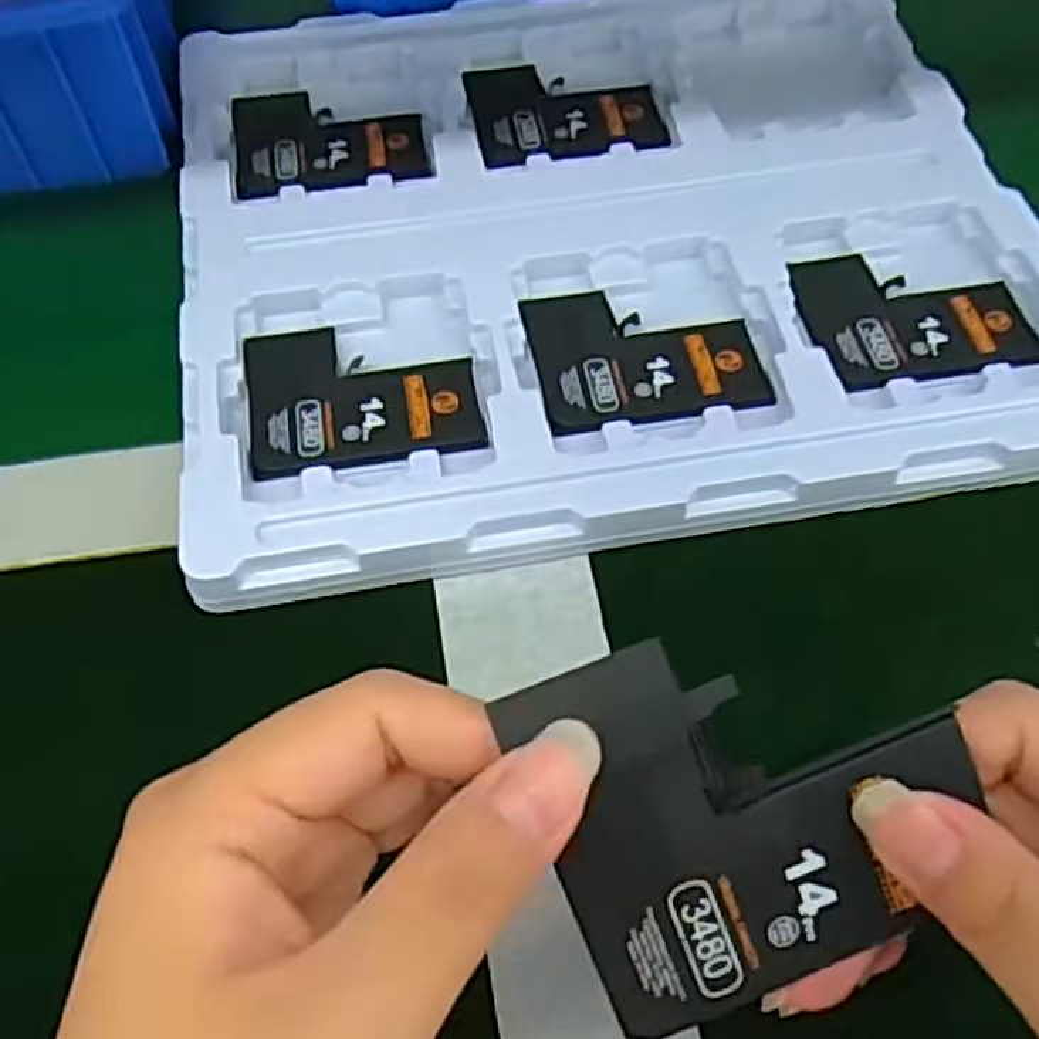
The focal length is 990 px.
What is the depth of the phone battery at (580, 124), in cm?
42.9
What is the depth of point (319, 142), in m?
0.42
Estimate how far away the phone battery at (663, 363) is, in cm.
35.3
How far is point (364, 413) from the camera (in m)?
0.34
